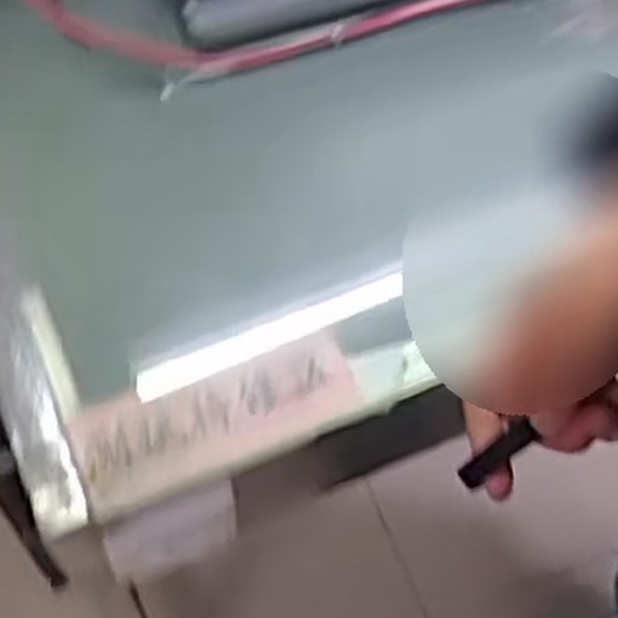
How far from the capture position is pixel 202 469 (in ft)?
2.168

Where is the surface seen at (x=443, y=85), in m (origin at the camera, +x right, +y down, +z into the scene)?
(0.112, -0.187, 0.916)

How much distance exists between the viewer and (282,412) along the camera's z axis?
26.63 inches

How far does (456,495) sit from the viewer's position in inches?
54.60

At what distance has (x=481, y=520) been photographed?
140.5 cm

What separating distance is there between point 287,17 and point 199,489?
36.0 cm

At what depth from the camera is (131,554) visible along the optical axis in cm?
68.2

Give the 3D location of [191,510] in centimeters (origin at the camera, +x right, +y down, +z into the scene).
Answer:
(-7.3, 12.4, 68.1)

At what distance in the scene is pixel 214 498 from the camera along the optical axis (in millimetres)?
685

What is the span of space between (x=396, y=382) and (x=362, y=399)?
2.4 centimetres

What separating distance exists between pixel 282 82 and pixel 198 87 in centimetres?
6.8

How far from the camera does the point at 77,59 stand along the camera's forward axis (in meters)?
0.797

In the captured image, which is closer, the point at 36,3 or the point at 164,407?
the point at 164,407

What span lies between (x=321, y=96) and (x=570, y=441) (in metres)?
0.423

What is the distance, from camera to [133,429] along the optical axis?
2.188ft

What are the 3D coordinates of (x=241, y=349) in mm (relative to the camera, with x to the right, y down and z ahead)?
(-80, 47, 1291)

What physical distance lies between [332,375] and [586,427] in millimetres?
213

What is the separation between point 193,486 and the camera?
0.664 metres

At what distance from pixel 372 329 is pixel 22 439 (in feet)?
2.255
